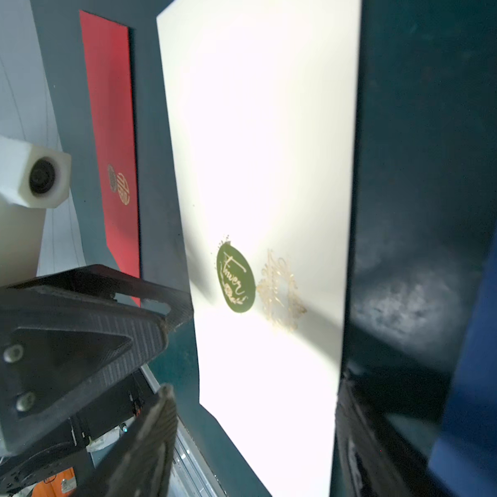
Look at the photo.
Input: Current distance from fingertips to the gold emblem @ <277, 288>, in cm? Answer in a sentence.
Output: Right now, the gold emblem @ <277, 288> is 3.9cm from the gripper tips.
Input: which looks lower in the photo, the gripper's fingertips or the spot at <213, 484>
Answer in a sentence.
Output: The spot at <213, 484> is lower in the photo.
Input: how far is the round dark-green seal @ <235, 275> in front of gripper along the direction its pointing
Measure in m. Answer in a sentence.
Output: Along the tool axis, the round dark-green seal @ <235, 275> sits beyond the tool tip by 0.048m.
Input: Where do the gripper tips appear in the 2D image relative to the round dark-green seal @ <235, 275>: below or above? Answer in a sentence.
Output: The gripper tips appear below the round dark-green seal @ <235, 275> in the 2D image.
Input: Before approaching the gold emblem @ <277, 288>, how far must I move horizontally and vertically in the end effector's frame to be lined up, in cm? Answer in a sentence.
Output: To center the gold emblem @ <277, 288> on the tool axis, the gripper moves 1.0cm to the right and 2.4cm up.
